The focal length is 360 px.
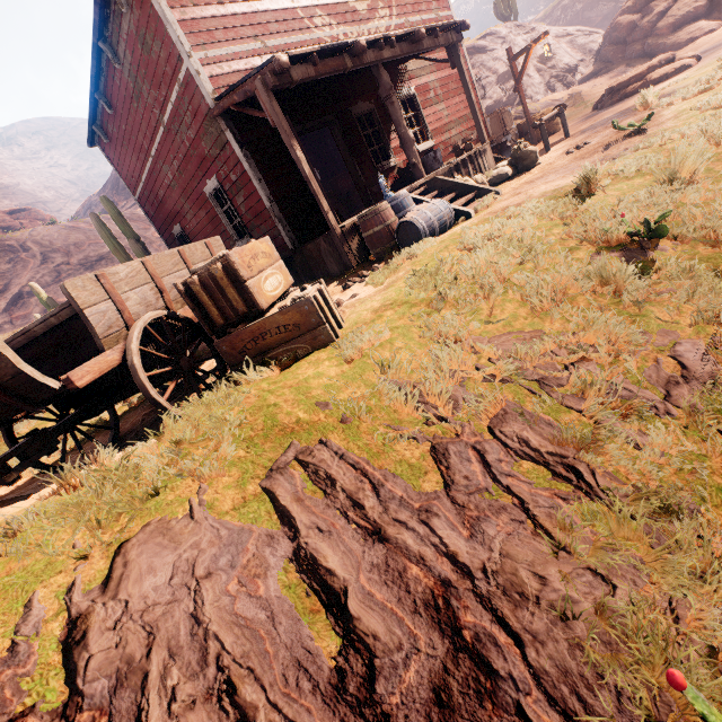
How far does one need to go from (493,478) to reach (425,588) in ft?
2.29

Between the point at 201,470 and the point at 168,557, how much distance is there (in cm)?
44

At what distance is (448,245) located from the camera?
15.6 ft

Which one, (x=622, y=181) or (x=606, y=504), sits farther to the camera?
(x=622, y=181)

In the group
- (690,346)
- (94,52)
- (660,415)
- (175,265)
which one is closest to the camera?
(660,415)

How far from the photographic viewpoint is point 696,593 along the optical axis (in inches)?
59.0

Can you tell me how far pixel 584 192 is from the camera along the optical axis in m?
4.61

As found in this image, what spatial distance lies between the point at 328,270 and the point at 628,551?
7.31 meters

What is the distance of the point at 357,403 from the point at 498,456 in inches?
36.2

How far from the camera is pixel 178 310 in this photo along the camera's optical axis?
4039 mm

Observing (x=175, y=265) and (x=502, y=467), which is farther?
(x=175, y=265)

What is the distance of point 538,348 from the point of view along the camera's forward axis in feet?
8.41

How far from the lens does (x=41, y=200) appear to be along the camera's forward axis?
65688 mm

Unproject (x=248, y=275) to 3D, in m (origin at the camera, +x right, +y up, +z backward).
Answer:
(-1.04, 0.79, -3.35)

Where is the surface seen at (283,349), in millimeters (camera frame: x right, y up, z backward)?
(-724, 111, -3383)

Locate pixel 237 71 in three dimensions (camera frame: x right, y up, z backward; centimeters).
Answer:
(-262, 614, -766)

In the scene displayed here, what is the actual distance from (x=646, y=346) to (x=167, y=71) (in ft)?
33.2

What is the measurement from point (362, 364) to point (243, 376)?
1.13 m

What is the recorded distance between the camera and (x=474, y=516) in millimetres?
1848

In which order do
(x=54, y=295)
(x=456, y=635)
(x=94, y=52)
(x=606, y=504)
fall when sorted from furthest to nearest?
(x=54, y=295) > (x=94, y=52) > (x=606, y=504) > (x=456, y=635)

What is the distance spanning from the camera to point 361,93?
971cm

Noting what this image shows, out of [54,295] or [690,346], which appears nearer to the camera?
[690,346]

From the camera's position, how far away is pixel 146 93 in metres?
8.77
